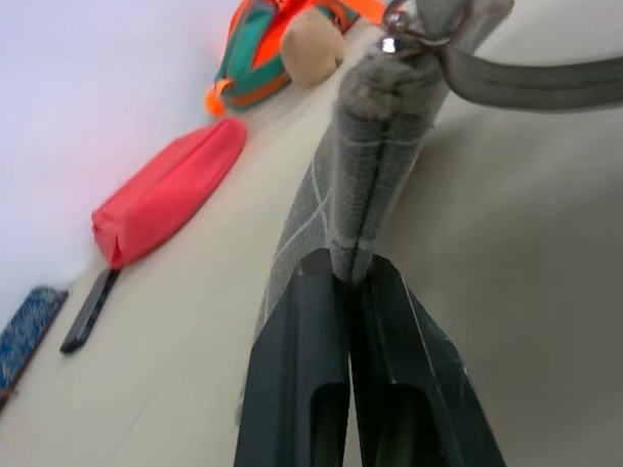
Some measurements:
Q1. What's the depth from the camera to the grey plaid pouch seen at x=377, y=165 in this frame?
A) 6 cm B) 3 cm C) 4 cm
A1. A) 6 cm

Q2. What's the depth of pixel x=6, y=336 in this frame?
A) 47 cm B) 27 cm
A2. A) 47 cm

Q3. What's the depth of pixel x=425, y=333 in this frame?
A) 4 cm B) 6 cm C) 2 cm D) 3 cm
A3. B) 6 cm

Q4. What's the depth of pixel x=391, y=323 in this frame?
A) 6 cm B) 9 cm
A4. A) 6 cm

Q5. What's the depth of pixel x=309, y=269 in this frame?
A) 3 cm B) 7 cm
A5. B) 7 cm

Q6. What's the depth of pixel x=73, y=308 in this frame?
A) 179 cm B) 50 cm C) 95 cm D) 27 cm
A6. B) 50 cm

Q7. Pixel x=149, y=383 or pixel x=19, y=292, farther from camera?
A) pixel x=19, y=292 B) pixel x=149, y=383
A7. A) pixel x=19, y=292

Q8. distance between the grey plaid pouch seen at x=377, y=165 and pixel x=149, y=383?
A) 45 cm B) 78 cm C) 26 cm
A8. C) 26 cm

